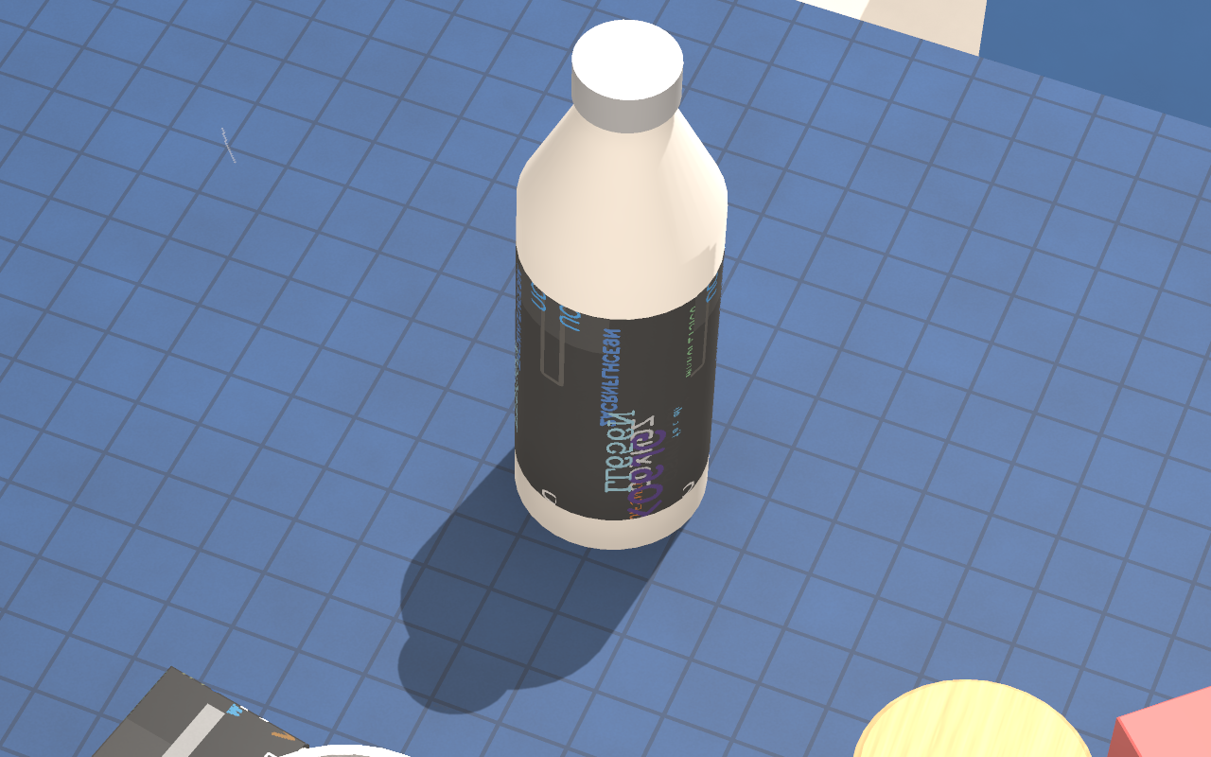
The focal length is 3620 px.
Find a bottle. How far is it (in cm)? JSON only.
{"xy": [618, 300], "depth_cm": 100.3}
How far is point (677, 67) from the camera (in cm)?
97.0
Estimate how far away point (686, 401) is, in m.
1.051
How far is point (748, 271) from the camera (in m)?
1.166
